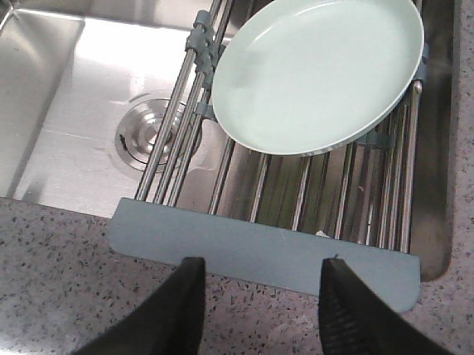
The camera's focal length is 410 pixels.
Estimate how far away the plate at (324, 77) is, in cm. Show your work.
Physical size ~ 17.5 cm
Edges: (214, 77), (412, 77)
Apparent size = 412 - 214 = 198 px
Depth = focal length * physical size / apparent size = 410 * 17.5 / 198 = 36.2 cm
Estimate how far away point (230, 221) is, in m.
0.246
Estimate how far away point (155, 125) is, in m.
0.535
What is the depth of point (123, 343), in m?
0.073
